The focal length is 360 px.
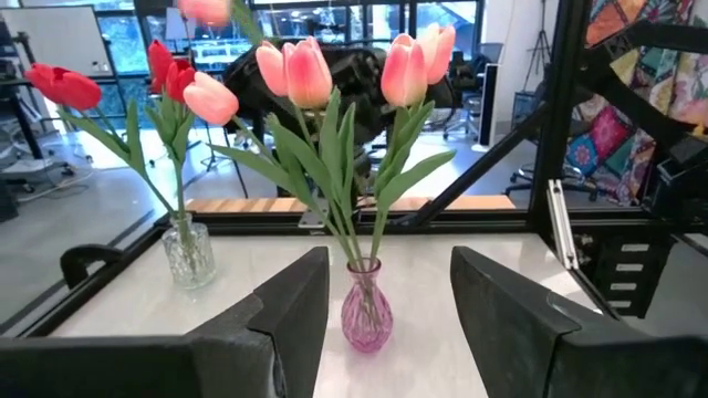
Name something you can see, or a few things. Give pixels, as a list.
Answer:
- clear vase (189, 253)

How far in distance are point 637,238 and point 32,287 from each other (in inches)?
104.71

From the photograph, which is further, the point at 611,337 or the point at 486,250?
the point at 486,250

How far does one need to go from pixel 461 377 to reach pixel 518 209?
0.421 metres

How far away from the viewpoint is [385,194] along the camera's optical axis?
1.026ft

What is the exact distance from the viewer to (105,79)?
423.3 centimetres

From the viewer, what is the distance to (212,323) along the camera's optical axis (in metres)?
0.063

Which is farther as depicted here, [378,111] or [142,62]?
[142,62]

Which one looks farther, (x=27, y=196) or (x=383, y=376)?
(x=27, y=196)

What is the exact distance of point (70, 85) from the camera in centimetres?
35.8

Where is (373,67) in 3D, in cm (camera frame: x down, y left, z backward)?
(-18.5, -2.2, -49.2)

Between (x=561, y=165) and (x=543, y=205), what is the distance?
0.242 ft

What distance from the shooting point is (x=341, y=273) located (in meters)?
0.563

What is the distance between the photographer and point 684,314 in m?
1.584

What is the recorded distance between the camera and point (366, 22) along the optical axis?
386.0 cm

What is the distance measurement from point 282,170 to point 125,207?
318.6 centimetres

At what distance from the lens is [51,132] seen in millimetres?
4392

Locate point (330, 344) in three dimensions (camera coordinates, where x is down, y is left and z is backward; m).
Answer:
(0.171, 0.033, -0.431)
